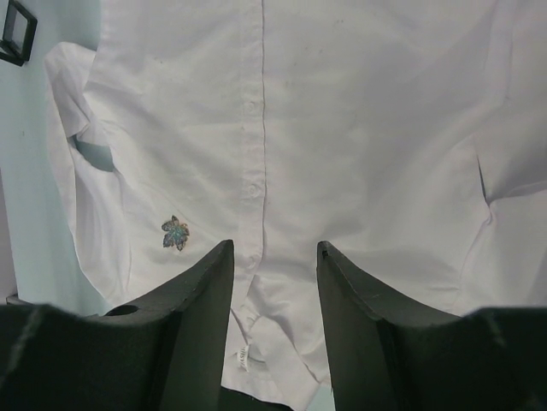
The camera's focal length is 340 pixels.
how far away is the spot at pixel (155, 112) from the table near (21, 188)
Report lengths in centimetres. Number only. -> 39.0
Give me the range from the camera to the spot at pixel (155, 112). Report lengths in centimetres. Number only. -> 39.6
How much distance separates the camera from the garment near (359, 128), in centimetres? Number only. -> 28.2
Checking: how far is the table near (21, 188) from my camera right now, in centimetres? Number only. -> 60.2
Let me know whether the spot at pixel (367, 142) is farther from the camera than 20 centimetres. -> yep
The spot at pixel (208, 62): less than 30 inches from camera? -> yep
